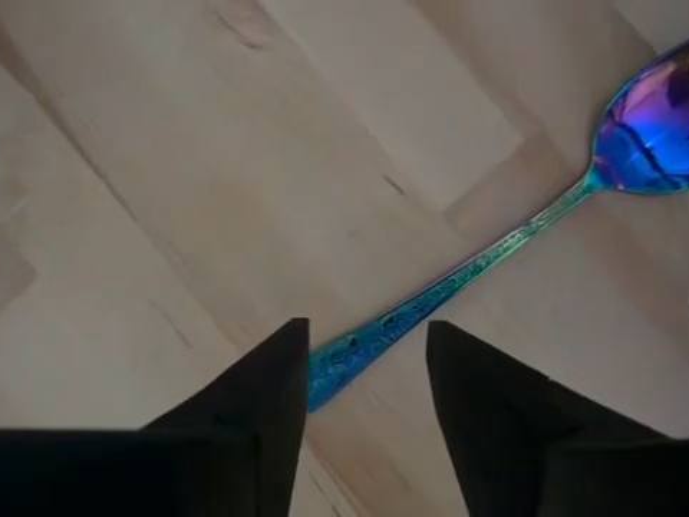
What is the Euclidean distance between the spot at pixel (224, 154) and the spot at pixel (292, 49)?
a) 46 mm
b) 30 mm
a)
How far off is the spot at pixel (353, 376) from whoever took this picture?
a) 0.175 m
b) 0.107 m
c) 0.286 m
a)
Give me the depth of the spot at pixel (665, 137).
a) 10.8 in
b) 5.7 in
b)
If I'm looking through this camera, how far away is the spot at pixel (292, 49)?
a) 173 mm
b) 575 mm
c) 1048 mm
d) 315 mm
a)
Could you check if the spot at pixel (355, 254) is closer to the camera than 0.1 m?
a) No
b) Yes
a)
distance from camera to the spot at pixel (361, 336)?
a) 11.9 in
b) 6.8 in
b)
